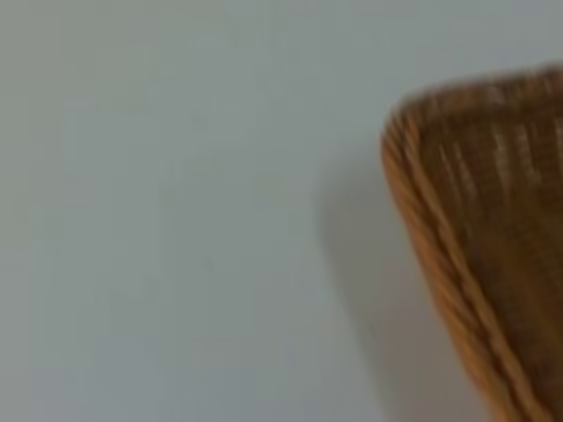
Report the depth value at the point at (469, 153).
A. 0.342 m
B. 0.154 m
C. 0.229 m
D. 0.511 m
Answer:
D
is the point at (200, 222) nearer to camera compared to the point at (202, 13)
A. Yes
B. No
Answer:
A
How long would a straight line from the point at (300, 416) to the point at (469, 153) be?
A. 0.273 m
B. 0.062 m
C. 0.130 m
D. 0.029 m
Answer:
C
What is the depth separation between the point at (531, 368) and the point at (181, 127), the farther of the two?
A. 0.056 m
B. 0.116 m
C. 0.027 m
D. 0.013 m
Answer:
B
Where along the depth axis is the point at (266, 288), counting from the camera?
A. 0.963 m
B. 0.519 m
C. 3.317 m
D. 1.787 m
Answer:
B
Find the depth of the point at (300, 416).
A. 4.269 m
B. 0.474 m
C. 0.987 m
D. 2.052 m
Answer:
B
